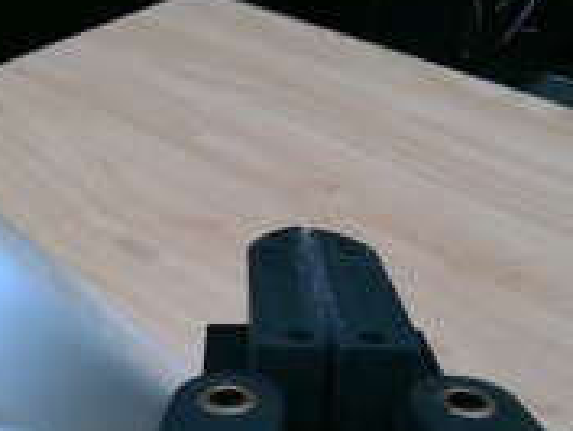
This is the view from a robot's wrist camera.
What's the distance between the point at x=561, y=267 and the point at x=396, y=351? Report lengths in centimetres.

About 28.8 cm

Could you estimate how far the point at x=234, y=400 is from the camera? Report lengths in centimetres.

About 7.5 cm

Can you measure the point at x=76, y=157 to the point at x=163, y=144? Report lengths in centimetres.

About 5.2 cm

